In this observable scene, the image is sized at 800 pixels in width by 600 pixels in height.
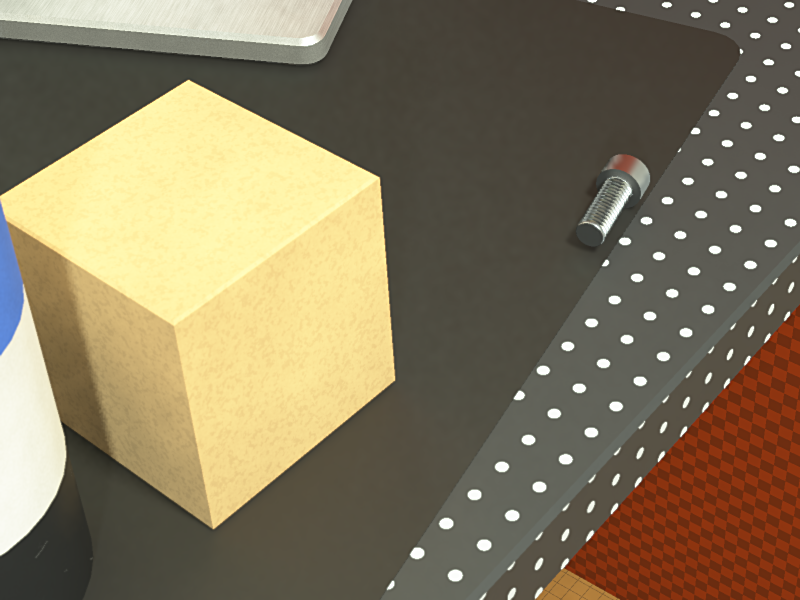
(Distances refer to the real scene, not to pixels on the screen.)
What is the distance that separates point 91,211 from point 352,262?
0.230 ft

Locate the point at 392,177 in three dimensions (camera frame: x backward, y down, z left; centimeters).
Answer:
(-56.7, -4.1, 0.3)

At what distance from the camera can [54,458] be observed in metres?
0.41

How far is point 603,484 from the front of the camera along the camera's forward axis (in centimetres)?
47.3

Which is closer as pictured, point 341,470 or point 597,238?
point 341,470

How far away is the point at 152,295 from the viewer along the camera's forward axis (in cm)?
41.1

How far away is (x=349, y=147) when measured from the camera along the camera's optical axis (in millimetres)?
580

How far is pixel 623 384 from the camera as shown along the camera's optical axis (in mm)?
488

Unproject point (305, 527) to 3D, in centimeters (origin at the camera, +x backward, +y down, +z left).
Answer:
(-45.3, 6.2, 2.6)

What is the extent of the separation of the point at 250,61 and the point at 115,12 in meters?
0.06

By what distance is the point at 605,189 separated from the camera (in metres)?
0.54

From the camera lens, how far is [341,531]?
451 millimetres

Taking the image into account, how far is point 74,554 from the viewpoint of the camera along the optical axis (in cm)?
43.0

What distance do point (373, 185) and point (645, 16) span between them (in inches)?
9.00

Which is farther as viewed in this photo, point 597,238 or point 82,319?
point 597,238

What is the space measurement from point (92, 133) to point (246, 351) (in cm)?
19.3

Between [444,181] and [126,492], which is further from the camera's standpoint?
[444,181]

